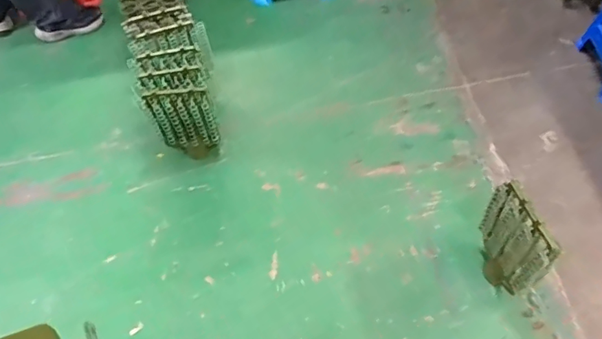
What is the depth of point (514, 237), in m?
1.303
